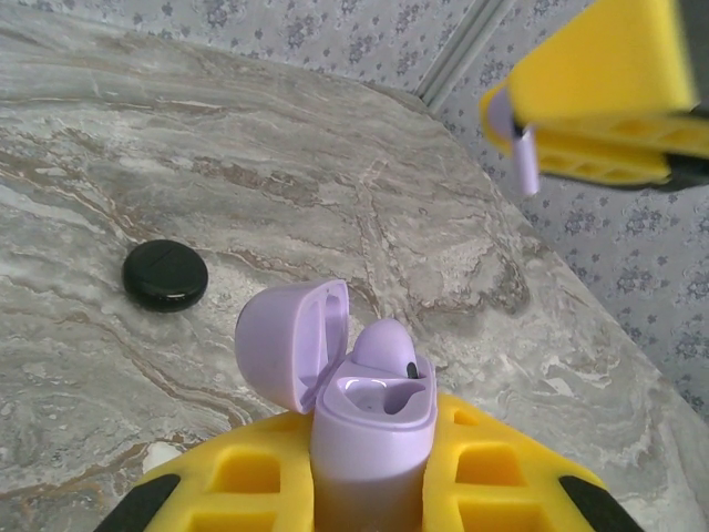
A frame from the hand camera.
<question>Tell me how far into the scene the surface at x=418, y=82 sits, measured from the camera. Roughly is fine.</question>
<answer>804 millimetres</answer>
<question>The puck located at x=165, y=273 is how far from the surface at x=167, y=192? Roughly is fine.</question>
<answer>96 millimetres</answer>
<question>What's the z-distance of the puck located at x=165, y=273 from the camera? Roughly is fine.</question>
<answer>257 millimetres</answer>
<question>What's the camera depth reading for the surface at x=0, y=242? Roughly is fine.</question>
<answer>239 millimetres</answer>
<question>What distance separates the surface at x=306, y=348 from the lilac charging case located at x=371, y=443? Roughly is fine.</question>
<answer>19 millimetres</answer>
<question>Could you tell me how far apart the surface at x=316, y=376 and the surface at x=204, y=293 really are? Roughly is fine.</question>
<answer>230 millimetres</answer>
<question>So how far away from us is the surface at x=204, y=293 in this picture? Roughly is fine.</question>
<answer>286 millimetres</answer>
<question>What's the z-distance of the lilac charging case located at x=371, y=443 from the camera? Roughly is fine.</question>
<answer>63 millimetres</answer>
